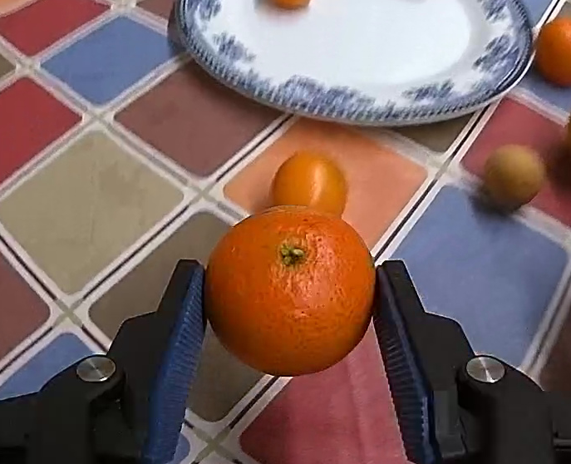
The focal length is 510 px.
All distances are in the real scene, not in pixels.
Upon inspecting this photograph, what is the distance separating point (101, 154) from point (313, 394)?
0.475 feet

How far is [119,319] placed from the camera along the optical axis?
18.5cm

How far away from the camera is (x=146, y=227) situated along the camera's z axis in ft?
0.682

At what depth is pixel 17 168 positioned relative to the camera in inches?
8.82

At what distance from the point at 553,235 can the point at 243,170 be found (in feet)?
0.467

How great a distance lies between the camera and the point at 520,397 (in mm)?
71

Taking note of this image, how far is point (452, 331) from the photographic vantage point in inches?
3.56

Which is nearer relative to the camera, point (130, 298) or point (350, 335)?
point (350, 335)

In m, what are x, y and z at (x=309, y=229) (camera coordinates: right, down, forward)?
(0.005, 0.000, 0.107)

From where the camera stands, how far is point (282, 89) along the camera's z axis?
23.6 cm

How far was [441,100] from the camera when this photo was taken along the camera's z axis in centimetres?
23.4

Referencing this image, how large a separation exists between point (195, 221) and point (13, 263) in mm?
82

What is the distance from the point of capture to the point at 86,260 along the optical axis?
19.8cm

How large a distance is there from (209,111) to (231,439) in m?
0.155

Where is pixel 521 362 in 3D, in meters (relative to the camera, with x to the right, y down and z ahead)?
(0.088, 0.052, 0.176)

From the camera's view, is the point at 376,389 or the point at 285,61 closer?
the point at 376,389

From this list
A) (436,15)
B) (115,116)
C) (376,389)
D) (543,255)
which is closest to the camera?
(376,389)
